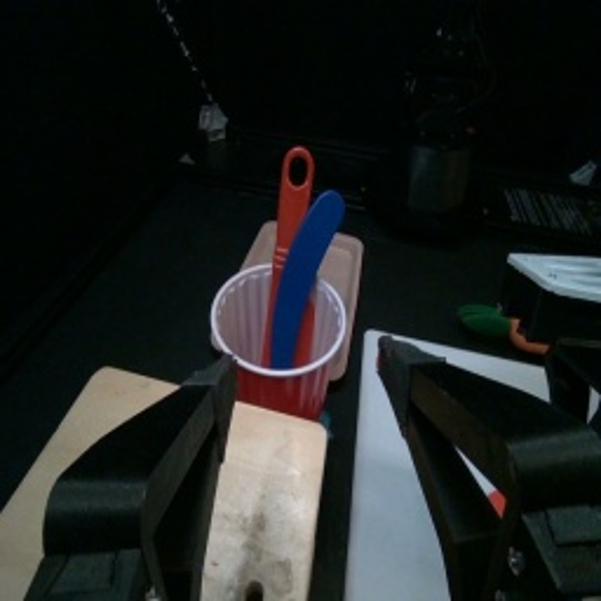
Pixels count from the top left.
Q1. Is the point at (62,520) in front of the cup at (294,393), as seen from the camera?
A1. yes

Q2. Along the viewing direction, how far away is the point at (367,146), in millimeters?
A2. 776 millimeters

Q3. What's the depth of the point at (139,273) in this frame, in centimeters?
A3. 49.0 centimeters

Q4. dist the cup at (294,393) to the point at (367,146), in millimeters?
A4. 625 millimeters

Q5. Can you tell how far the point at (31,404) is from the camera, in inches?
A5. 13.8 inches

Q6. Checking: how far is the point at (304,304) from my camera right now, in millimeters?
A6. 299 millimeters

